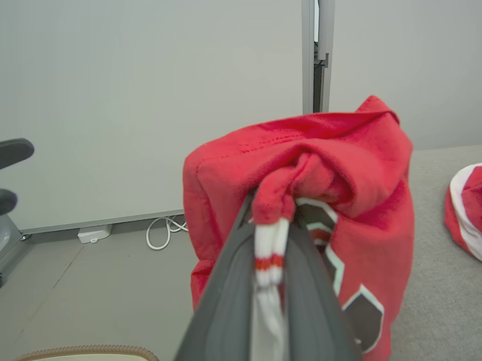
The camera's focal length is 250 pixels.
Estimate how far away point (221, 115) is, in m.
0.68
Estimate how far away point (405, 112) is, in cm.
73.8
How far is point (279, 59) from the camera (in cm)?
62.1
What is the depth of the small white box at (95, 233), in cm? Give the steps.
Actual span ≈ 10.2 cm
Opposite edges: (78, 236), (110, 232)
Span in the image = √((110 - 78)² + (236 - 232)²) = 32 px
Depth = focal length × actual span / span in the image = 250 × 10.2 / 32 = 79.7 cm
